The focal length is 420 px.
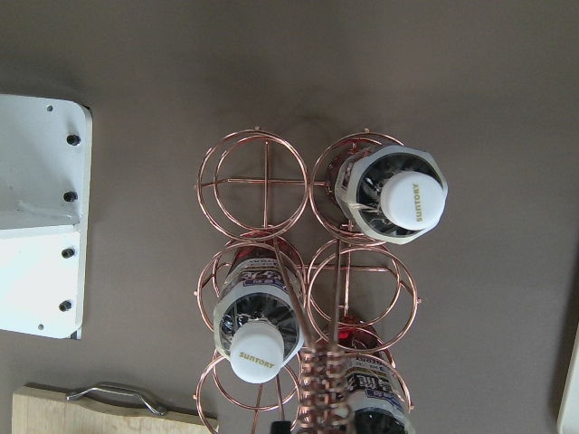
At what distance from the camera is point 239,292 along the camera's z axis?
0.881ft

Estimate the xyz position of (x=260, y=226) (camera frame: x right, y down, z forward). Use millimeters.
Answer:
(-32, 7, 445)

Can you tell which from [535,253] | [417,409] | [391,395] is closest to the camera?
[391,395]

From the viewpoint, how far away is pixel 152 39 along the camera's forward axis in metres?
0.43

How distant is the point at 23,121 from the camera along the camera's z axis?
0.43 meters

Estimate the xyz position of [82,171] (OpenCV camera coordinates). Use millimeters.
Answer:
(-215, -50, 437)

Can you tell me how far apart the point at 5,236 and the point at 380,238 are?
12.16 inches

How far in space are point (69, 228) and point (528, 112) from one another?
1.548 feet

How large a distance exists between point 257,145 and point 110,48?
0.18m

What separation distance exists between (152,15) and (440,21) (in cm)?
28.5

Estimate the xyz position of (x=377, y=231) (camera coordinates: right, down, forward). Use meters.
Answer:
(0.053, 0.008, 0.256)

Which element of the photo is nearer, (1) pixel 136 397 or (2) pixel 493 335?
(2) pixel 493 335

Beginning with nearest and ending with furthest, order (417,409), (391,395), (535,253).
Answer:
(391,395) < (535,253) < (417,409)

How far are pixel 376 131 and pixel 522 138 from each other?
14.2cm

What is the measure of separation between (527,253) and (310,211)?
8.81 inches

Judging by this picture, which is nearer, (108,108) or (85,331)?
(108,108)

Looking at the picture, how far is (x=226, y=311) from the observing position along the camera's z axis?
0.849 ft

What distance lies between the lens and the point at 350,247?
1.299ft

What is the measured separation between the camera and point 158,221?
45.3 cm

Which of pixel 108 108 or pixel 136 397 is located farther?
pixel 136 397

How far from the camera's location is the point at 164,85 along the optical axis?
43.4cm

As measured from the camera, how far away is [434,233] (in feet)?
1.41

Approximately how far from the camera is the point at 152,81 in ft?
1.43
